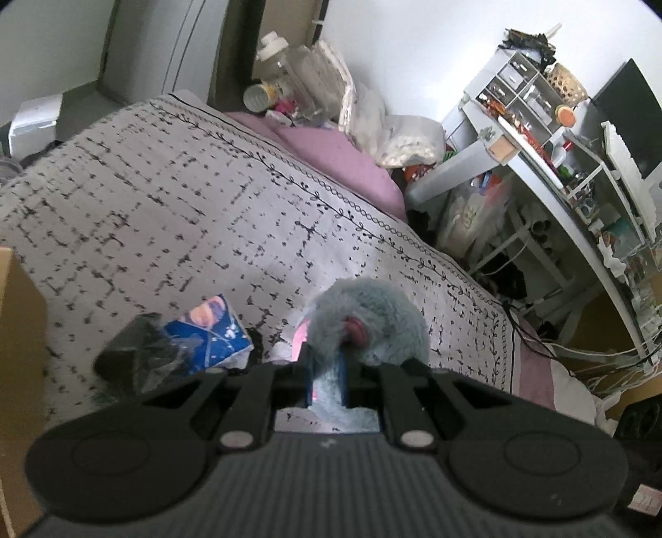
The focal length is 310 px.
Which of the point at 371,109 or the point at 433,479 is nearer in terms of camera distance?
the point at 433,479

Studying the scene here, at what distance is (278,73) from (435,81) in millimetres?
443

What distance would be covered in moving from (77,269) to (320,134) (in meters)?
0.445

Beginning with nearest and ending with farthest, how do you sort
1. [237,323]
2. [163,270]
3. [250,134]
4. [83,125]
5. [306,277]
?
[237,323] < [163,270] < [306,277] < [250,134] < [83,125]

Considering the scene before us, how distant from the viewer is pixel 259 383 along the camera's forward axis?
85 mm

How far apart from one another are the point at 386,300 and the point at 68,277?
0.882ft

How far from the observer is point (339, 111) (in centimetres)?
53.9

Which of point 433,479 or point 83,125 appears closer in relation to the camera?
point 433,479

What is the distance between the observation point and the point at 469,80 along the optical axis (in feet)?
2.127

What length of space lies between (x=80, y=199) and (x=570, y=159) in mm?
1031

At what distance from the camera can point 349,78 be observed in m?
0.486

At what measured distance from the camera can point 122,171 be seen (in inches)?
11.14

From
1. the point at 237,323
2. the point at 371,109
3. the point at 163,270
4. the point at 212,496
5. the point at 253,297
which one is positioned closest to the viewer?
the point at 212,496

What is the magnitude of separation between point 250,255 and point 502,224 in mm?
786

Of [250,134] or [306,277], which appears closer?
[306,277]

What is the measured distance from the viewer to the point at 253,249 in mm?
321

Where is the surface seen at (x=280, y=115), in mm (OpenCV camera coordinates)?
(-95, -328, 562)

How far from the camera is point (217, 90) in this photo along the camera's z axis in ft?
1.567

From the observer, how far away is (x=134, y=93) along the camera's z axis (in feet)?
3.034

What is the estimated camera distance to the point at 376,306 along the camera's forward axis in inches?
5.87

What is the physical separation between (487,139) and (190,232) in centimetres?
42.9

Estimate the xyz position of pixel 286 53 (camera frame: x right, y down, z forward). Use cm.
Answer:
(-7.8, -43.0, 47.7)

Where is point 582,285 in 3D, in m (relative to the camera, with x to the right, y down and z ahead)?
(1.018, 0.036, 0.919)
